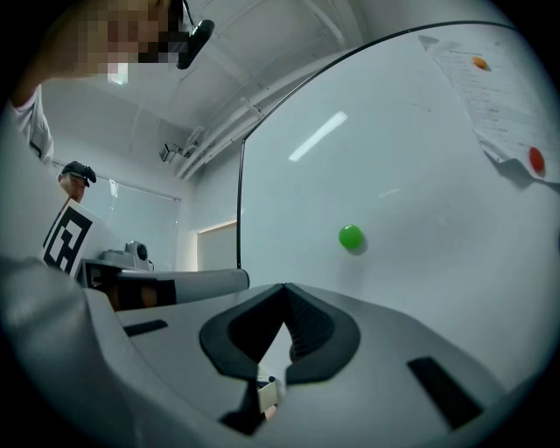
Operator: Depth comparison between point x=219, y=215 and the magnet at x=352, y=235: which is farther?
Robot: Point x=219, y=215
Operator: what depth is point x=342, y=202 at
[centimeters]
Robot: Approx. 17.0 cm
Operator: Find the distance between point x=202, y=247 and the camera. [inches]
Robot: Approx. 86.0 in
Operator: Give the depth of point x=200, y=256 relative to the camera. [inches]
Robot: Approx. 86.5 in
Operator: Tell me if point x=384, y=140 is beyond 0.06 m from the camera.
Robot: Yes
